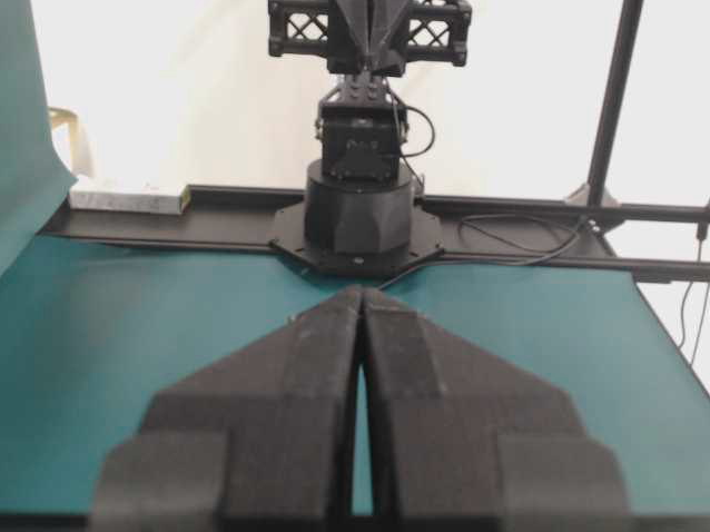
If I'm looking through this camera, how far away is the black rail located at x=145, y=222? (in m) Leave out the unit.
0.907
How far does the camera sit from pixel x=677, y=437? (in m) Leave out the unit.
0.572
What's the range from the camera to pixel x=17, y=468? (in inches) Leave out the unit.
20.2
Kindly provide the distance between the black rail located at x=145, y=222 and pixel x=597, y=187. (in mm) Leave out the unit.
632
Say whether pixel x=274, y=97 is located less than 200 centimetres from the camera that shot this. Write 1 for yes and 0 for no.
1
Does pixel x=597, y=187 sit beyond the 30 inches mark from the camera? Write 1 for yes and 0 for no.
1
